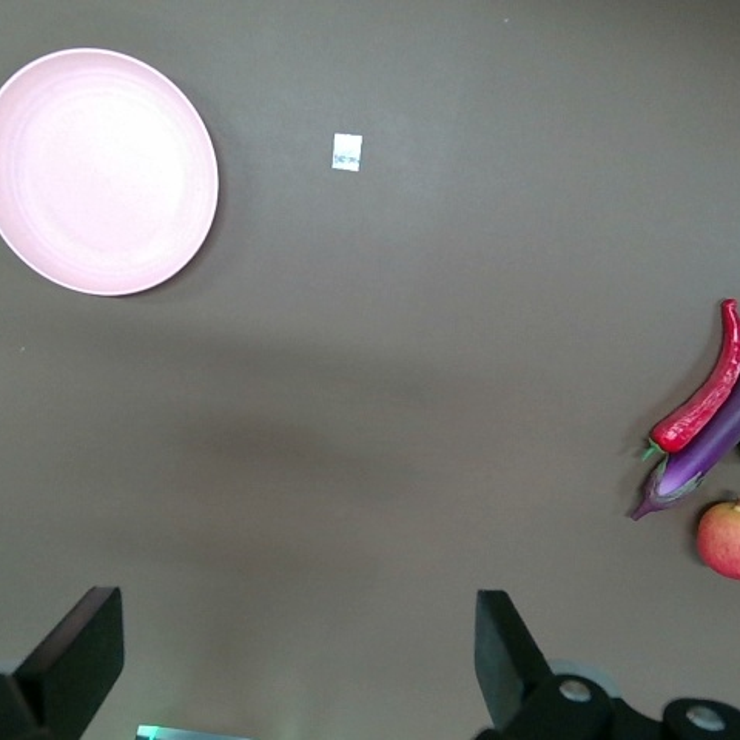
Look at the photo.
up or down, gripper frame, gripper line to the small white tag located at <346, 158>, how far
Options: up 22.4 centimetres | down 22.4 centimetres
up 22.4 centimetres
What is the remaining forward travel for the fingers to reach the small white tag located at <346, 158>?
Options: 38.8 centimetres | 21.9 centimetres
38.8 centimetres
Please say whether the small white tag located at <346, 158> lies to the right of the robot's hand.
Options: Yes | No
Yes
